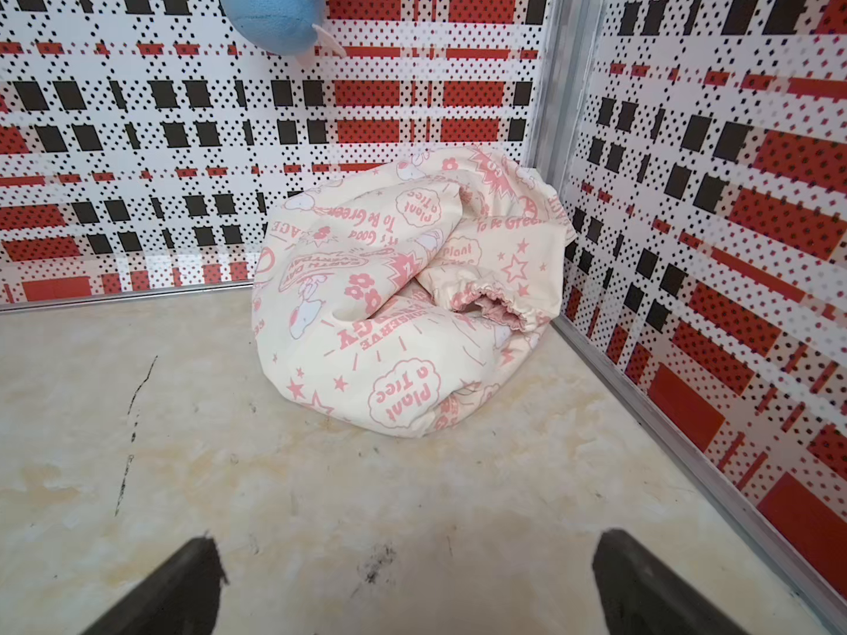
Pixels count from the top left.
[INFO] measured fingertip distance to the plush doll (centimeters): 33.7
